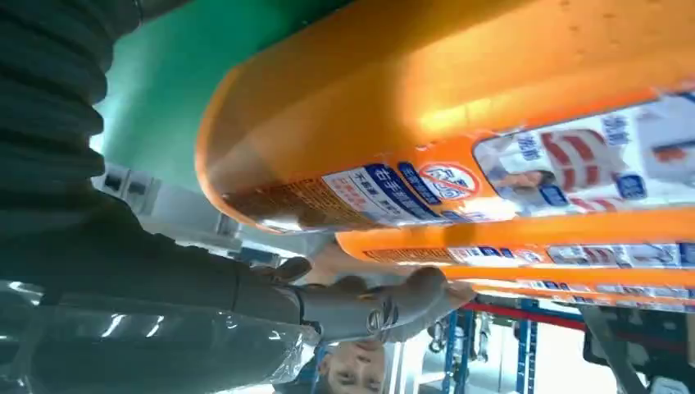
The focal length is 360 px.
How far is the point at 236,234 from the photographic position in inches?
50.89

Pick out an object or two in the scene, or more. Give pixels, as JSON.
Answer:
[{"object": "labelled mid-body", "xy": [524, 176]}]
